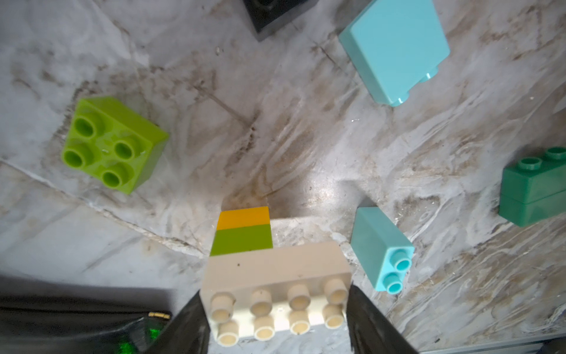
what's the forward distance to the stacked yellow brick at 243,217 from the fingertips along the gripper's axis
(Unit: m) About 0.036 m, forward only.
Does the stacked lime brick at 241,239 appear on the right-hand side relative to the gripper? No.
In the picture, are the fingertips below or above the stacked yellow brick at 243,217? The fingertips appear below the stacked yellow brick at 243,217 in the picture.
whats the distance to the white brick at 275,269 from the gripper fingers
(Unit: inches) Close to 0.7 in.
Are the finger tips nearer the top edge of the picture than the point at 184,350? Yes.
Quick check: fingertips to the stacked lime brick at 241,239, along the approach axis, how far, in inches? Close to 0.7 in.
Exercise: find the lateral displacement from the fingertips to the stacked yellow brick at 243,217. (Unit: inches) About 0.9 in to the left.
